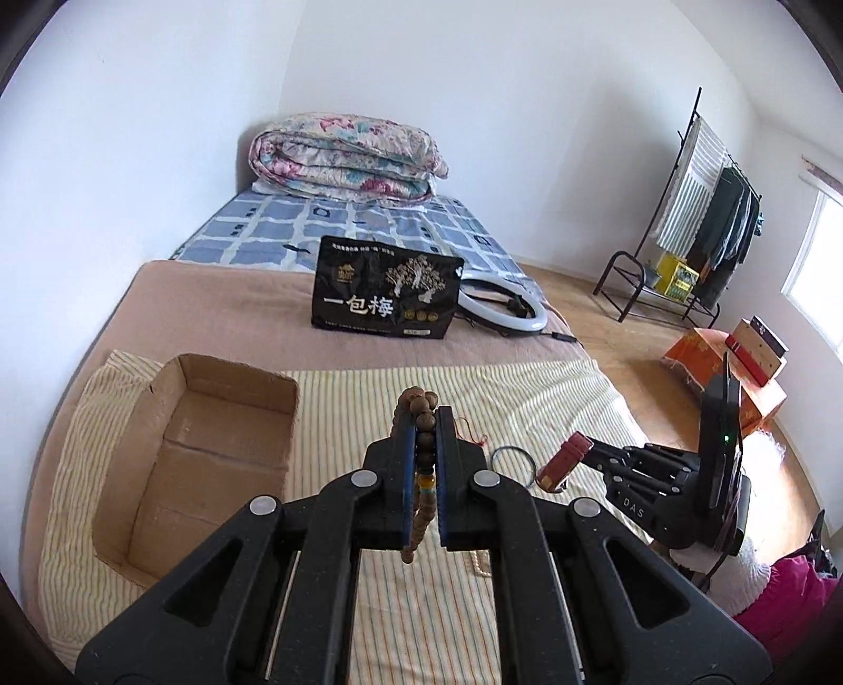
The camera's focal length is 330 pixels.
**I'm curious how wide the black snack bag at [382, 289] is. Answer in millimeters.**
about 143 millimeters

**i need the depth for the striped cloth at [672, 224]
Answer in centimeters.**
about 151.7 centimeters

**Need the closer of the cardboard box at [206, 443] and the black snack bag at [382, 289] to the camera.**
the cardboard box

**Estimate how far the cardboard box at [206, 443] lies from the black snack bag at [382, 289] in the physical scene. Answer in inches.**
about 13.5 inches

